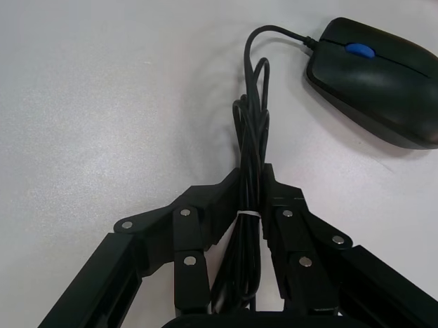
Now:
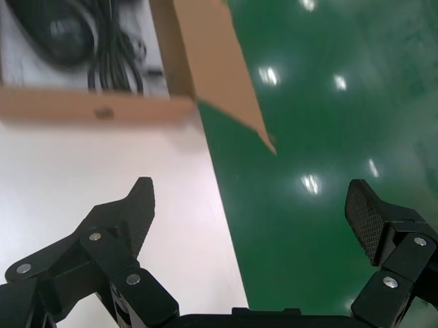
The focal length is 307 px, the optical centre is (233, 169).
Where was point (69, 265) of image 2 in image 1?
on the gripper
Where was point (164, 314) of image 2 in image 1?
on the gripper
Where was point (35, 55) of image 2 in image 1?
out of view
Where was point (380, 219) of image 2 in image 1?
on the gripper
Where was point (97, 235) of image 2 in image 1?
on the gripper
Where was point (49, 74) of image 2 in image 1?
out of view
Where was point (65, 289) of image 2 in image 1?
on the gripper
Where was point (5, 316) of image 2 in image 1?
on the gripper
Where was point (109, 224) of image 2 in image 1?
on the gripper
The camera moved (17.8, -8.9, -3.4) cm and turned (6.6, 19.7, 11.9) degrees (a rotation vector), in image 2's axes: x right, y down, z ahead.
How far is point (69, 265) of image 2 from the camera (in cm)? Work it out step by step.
Match in image 1: it moves with the camera, so can't triangulate
Depth ≈ 9.3 cm
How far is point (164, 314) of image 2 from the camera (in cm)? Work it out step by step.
Match in image 1: it moves with the camera, so can't triangulate
Depth ≈ 7.2 cm
